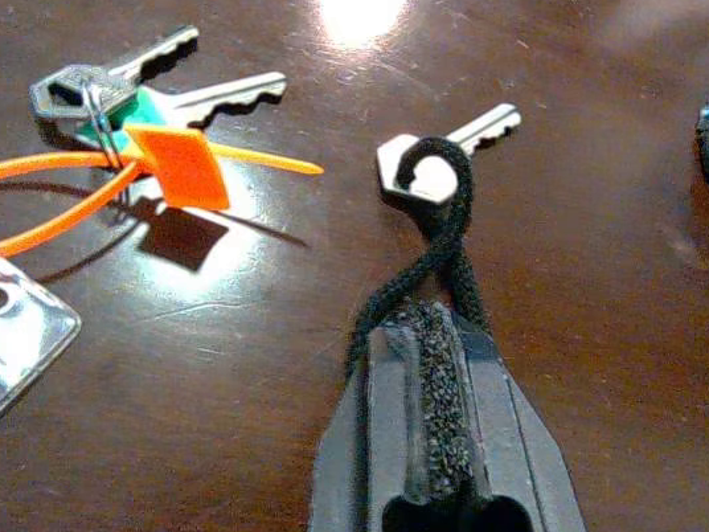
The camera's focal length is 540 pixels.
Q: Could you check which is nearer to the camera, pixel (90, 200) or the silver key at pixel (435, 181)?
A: Looks like pixel (90, 200).
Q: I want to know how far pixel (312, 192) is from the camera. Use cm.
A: 13.6 centimeters from the camera.
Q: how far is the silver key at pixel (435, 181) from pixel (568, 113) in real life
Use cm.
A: They're about 7.3 centimeters apart.
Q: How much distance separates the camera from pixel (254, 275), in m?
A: 0.120 meters.
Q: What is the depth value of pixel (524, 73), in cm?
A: Roughly 18.9 centimeters.
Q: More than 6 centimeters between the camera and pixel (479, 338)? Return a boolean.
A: True
